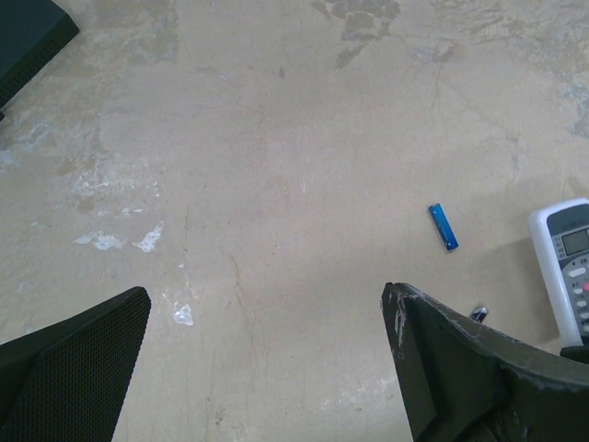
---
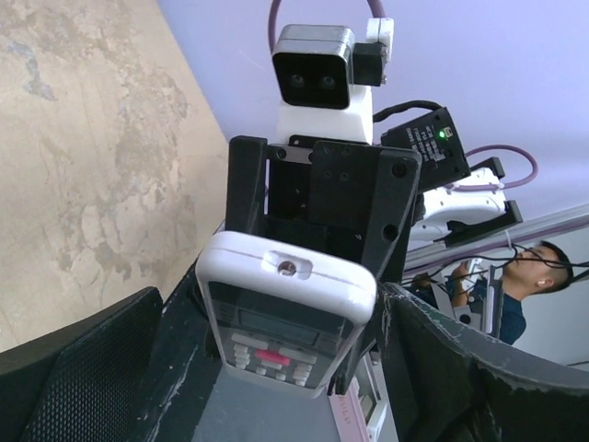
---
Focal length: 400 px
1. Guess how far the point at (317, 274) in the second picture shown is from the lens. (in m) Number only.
0.11
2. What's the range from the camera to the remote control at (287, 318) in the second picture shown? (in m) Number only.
0.12
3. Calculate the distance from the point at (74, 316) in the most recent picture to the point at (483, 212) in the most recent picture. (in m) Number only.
0.45
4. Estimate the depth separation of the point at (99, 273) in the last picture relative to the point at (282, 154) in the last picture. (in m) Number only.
0.13
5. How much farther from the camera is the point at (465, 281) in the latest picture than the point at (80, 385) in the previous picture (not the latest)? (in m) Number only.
0.78
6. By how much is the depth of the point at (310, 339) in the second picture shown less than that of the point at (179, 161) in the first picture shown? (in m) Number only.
0.21
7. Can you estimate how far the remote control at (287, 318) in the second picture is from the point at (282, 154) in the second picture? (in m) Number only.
0.14
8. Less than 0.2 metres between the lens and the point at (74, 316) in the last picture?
no
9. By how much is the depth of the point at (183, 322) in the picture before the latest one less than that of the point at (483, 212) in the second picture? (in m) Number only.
0.14
